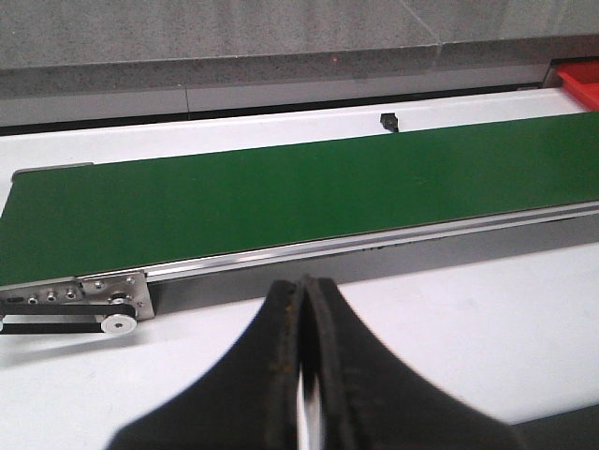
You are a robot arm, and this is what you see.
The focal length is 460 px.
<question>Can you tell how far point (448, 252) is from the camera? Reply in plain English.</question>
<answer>Its depth is about 501 mm.</answer>
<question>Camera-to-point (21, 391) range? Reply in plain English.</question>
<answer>It's about 376 mm away.</answer>
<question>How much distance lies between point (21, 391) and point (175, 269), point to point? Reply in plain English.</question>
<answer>Around 154 mm, point to point.</answer>
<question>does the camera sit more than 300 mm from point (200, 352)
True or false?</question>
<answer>true</answer>
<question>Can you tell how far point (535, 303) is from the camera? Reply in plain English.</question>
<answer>456 mm.</answer>
